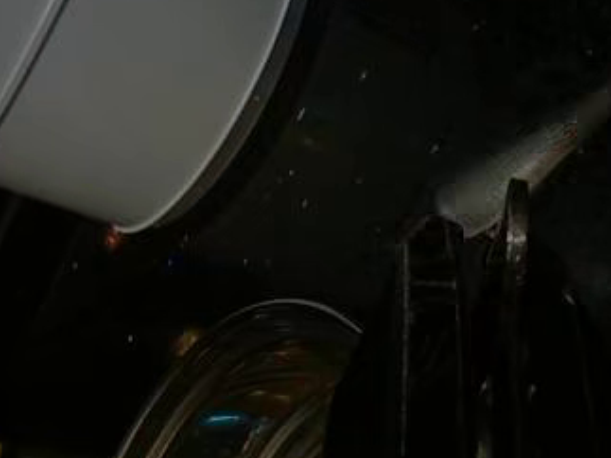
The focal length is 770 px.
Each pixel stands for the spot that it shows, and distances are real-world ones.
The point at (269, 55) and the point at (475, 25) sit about 5.8 inches from each other.
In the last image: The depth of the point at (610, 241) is 7.6 inches.
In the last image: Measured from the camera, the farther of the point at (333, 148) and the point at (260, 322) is the point at (333, 148).
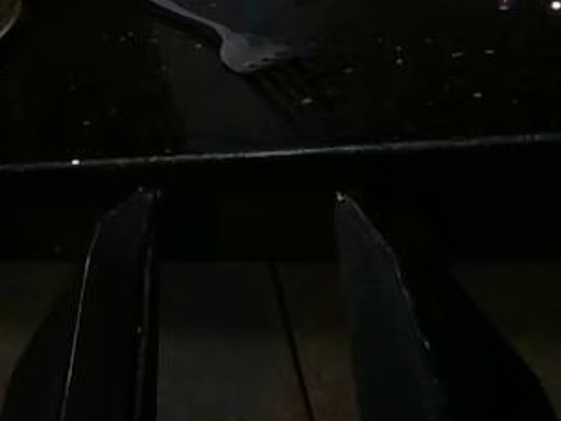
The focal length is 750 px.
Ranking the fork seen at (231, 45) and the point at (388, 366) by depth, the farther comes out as the fork seen at (231, 45).
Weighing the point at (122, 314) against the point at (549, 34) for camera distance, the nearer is the point at (122, 314).
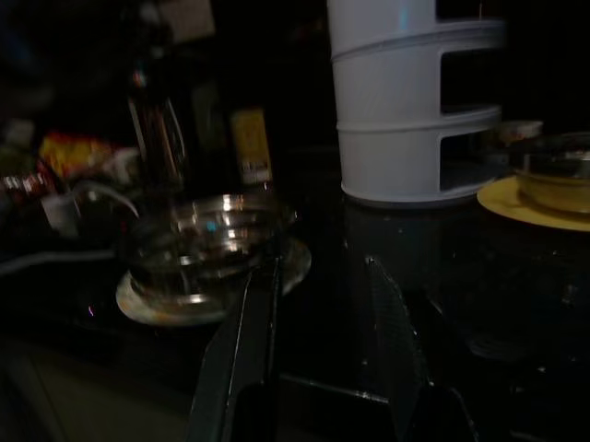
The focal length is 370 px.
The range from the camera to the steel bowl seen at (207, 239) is 15.7 inches.
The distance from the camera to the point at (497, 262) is 13.4 inches.
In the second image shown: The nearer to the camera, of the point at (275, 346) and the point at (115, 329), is the point at (115, 329).
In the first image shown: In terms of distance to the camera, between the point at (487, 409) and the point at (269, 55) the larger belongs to the point at (269, 55).
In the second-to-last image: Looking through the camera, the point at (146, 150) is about 9.9 inches away.
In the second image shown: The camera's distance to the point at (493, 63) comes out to 10.0 inches.
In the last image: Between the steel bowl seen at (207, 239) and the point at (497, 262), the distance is 11.3 inches.
